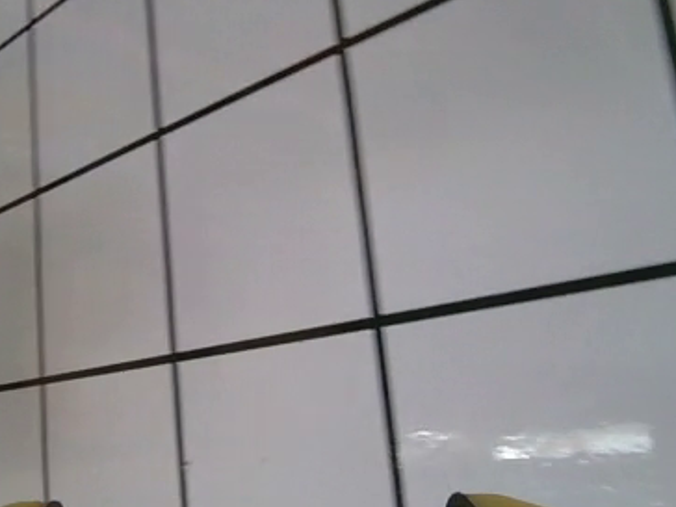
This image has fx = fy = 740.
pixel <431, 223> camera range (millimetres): 240
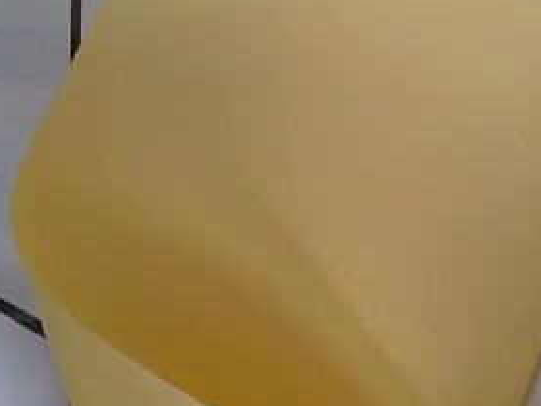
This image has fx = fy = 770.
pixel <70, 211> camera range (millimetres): 149
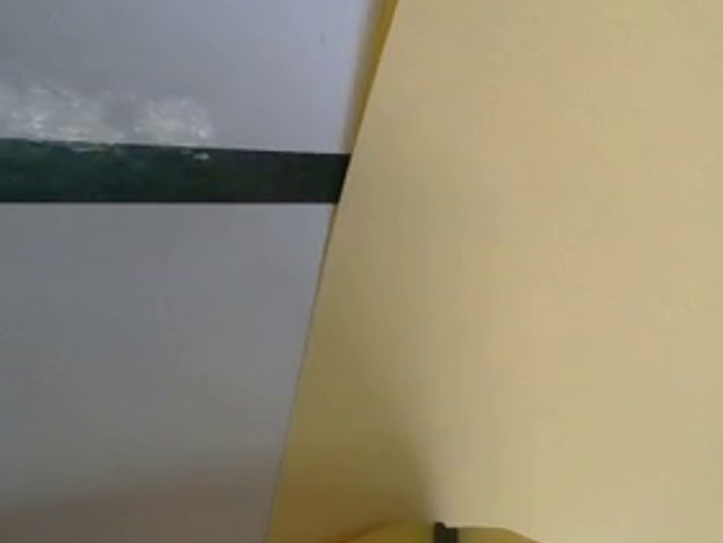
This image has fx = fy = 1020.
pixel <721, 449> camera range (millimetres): 131
